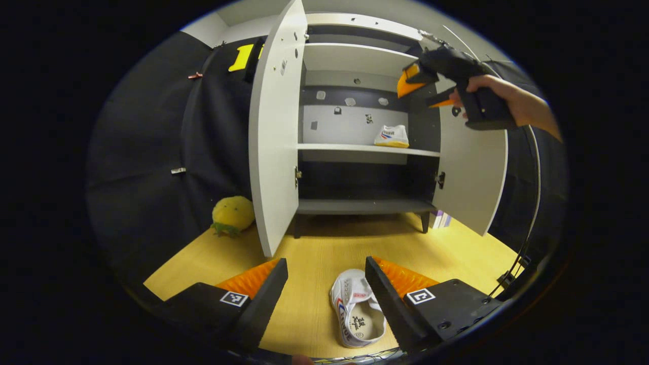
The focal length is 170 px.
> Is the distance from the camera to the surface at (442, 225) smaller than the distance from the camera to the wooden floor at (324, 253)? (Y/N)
N
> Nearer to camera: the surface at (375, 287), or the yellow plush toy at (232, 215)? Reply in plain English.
The nearer to the camera, of the surface at (375, 287) and the yellow plush toy at (232, 215), is the surface at (375, 287).
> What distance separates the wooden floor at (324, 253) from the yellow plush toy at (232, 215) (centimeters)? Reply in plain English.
In the real scene, the wooden floor at (324, 253) and the yellow plush toy at (232, 215) are separated by 34.9 centimeters, point to point.
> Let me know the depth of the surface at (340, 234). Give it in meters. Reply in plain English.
Measured from the camera, the surface at (340, 234) is 0.543 meters away.
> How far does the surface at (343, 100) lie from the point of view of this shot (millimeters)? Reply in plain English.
The camera sees the surface at (343, 100) at a depth of 612 millimeters.
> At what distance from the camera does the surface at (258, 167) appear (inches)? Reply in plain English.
The surface at (258, 167) has a depth from the camera of 7.7 inches.
